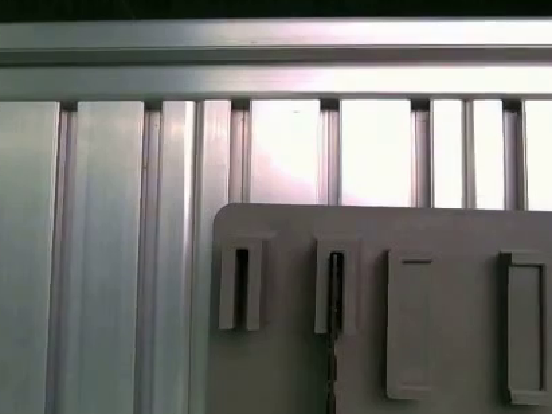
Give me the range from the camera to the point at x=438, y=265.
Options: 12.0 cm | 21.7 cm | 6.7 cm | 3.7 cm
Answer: 21.7 cm
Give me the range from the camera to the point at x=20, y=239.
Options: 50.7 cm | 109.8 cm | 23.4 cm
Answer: 23.4 cm
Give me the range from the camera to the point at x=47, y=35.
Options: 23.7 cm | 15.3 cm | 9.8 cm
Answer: 23.7 cm
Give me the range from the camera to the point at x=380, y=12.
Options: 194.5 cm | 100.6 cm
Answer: 100.6 cm
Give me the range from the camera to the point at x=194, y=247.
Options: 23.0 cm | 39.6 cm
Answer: 23.0 cm
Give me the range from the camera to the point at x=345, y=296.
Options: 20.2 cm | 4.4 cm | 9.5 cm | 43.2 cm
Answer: 20.2 cm
